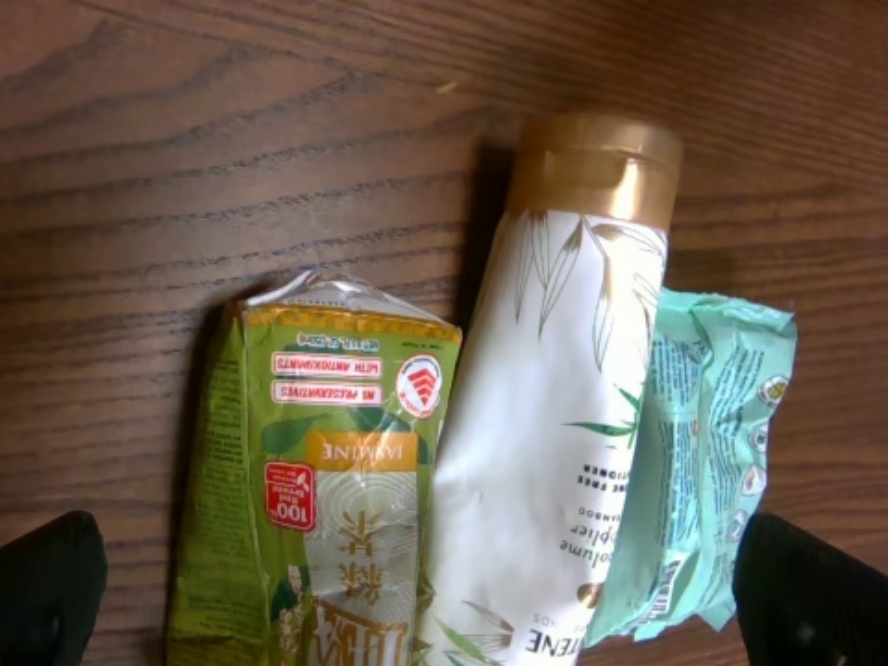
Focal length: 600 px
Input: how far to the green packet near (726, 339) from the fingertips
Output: 158 millimeters, roughly.
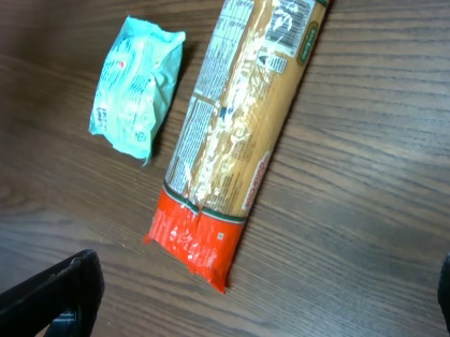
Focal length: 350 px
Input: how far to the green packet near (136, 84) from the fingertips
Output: 267 millimeters, roughly.
